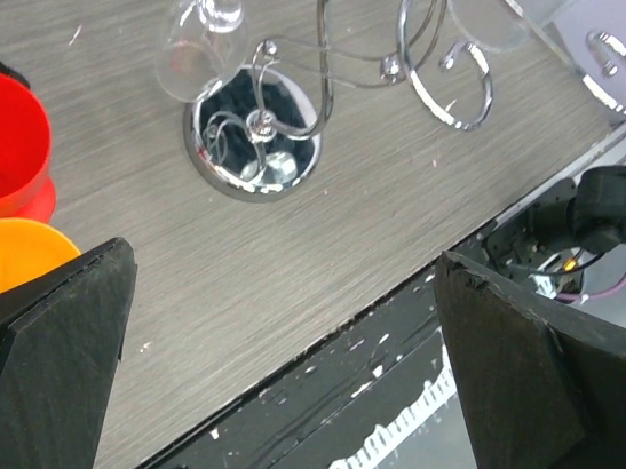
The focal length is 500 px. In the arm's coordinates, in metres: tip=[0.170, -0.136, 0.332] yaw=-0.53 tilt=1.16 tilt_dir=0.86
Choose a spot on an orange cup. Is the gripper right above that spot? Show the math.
Orange cup: at (8, 251)
Spot straight below the gripper: (149, 301)
Offset right in the picture ~ -0.099 m
Offset up in the picture ~ 0.023 m
Picture right, in the arm's axes = (cos(yaw), sin(yaw)) = (cos(-0.53), sin(-0.53)) = (0.863, -0.506)
Picture up, in the arm's axes = (-sin(yaw), cos(yaw)) = (0.506, 0.863)
Move = offset right * picture right + offset up * picture up = -0.099 * (0.863, -0.506) + 0.023 * (0.506, 0.863) = (-0.074, 0.070) m
Goal = tip + move = (0.170, -0.136) + (-0.074, 0.070) = (0.096, -0.066) m
Length of the move = sqrt((-0.074)**2 + 0.070**2) = 0.102 m
Lined up (within 0.02 m)? 0.102 >= 0.02, so no
